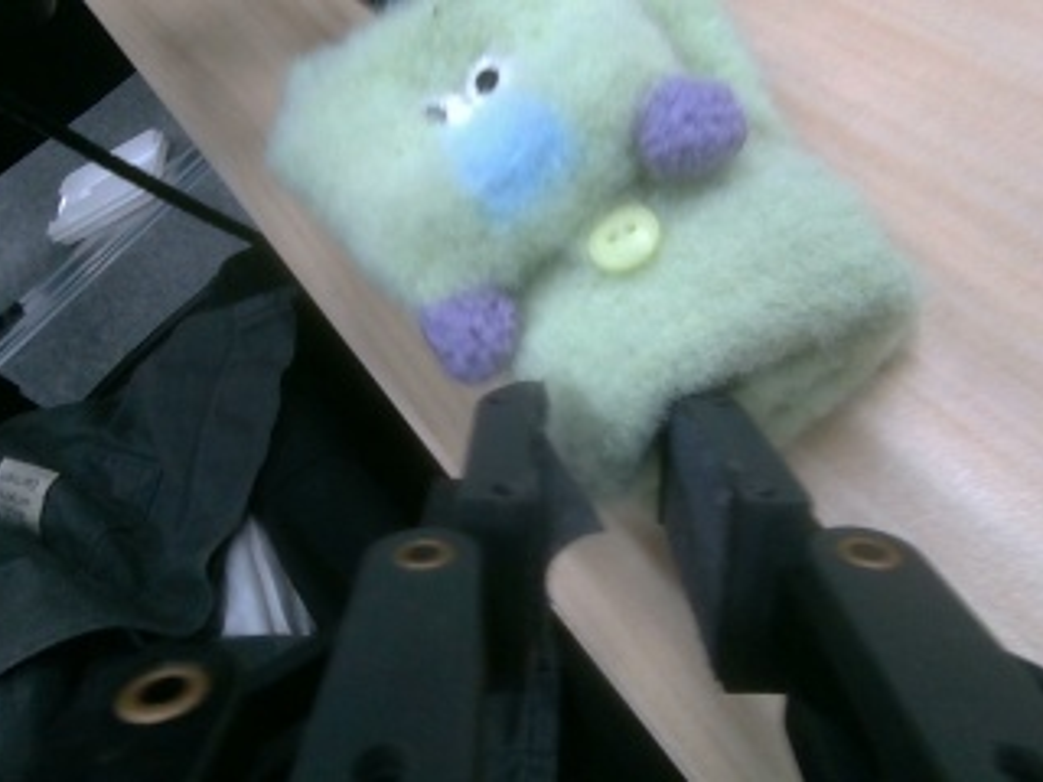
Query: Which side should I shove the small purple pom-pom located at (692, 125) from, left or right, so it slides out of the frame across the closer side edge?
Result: Left.
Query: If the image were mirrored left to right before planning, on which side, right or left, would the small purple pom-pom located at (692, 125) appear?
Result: Left.
